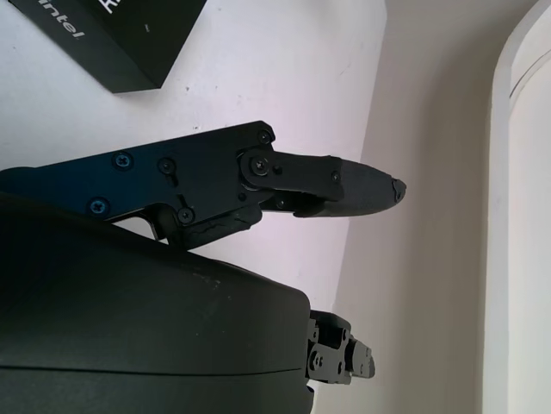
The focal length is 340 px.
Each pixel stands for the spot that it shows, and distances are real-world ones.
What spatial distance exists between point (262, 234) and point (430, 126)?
53.3 centimetres

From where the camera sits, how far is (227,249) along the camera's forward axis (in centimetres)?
33.2

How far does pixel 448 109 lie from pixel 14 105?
2.540 ft

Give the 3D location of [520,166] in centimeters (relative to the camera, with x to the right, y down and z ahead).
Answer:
(47.8, -8.4, 67.4)

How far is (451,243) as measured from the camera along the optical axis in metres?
0.65

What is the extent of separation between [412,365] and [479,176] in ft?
1.26

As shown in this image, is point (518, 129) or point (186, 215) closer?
point (186, 215)

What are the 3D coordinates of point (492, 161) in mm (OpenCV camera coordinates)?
(386, -85, 617)

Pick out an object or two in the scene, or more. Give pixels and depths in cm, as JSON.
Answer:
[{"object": "box", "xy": [113, 35], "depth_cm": 16.6}]

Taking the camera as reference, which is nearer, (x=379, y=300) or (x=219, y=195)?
(x=219, y=195)

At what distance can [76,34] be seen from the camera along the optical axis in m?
0.17

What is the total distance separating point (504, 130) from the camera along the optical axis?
2.063 ft

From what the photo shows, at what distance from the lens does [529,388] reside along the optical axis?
54.5cm

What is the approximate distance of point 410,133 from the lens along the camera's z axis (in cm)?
74.7

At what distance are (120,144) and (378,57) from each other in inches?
30.98

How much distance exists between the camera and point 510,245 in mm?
623

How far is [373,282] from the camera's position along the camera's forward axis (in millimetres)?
662

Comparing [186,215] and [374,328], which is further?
[374,328]
